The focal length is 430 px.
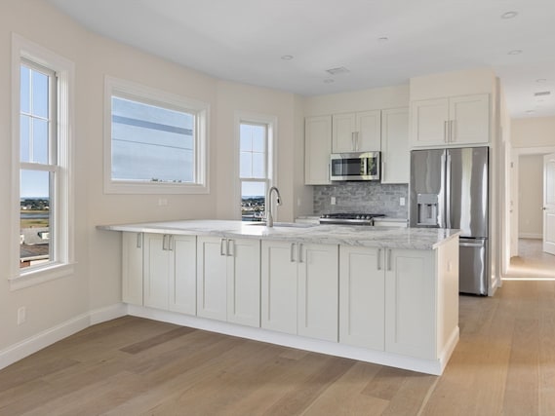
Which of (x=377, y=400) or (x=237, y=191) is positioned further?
(x=237, y=191)

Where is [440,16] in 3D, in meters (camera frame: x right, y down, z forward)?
(1.34, -1.58, 3.54)

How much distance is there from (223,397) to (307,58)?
357 centimetres

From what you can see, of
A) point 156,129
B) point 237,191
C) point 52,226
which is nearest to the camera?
point 52,226

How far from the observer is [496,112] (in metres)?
5.28

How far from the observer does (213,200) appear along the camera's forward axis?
17.8ft

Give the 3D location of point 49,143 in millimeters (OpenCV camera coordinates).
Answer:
(-1851, -523, 3579)

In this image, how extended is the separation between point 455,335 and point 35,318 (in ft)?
10.5

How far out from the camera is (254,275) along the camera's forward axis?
3.42 metres

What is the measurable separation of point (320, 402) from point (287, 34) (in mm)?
3147

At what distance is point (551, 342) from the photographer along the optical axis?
3402 millimetres

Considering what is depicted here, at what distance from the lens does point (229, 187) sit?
18.3 feet

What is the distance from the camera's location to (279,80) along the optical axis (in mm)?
5568

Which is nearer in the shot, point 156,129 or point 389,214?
point 156,129

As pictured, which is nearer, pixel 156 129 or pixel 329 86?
pixel 156 129

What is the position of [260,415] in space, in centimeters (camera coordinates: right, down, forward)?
(-9, 110, 230)

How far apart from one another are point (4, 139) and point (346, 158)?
423 centimetres

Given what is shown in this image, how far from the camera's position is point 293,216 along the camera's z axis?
627 cm

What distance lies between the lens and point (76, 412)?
236cm

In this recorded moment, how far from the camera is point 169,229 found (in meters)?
3.75

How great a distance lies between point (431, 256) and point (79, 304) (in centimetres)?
298

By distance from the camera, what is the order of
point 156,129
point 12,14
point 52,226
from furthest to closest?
point 156,129 > point 52,226 > point 12,14

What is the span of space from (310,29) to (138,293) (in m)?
2.92
